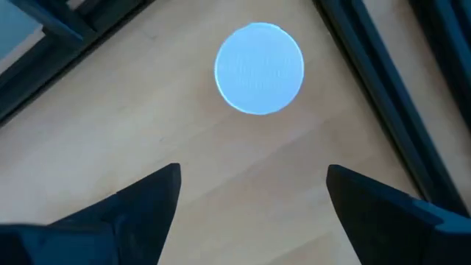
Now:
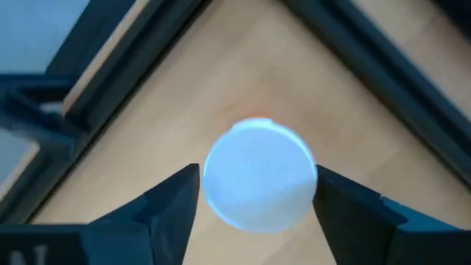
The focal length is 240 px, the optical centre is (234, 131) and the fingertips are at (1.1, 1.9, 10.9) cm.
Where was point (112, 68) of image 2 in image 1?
out of view
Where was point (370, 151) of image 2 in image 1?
[330, 100]
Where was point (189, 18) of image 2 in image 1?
out of view
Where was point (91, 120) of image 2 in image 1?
[97, 22]
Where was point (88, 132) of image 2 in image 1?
[96, 30]
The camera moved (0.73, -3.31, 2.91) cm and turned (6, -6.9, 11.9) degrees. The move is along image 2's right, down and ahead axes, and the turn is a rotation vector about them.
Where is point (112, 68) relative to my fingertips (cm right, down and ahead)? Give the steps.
Match in image 1: out of view, so can't triangulate
Depth ~ 14.3 cm
Right of the camera = (x - centre x) * depth / focal length = (112 - 234) * 14.3 / 240 = -7.3 cm
Down from the camera = (y - centre y) * depth / focal length = (68 - 131) * 14.3 / 240 = -3.8 cm
Offset = (right, down, depth) - fingertips = (-7.3, -3.8, 14.3) - (1.1, 1.9, 10.9) = (-8.4, -5.7, 3.4) cm
Would closing now pinch that exact spot? no
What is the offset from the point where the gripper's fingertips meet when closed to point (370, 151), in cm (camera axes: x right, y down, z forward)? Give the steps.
Match in image 1: (330, 100)
Lens distortion: small
Corrected for the turn = (330, 100) rotated by (-6, 6.9, -11.9) degrees = (357, 101)
Shift in y = 101 - 151 = -50 px
Pixels from centre = 101 - 131 = -30 px
Depth = (focal length * move down - pixels from centre * move ahead) / shift = (240 * (-3.31) - (-30) * 2.91) / (-50) = (-794.4 - (-87.3)) / (-50) = -707.1 / (-50) = 14.1 cm
Right of the camera = (x - centre x) * depth / focal length = (370 - 234) * 14.1 / 240 = 8.0 cm
Down from the camera = (y - centre y) * depth / focal length = (151 - 131) * 14.1 / 240 = 1.2 cm
Offset = (right, down, depth) - fingertips = (8.0, 1.2, 14.1) - (1.1, 1.9, 10.9) = (6.9, -0.7, 3.2) cm
Would closing now pinch that exact spot? no
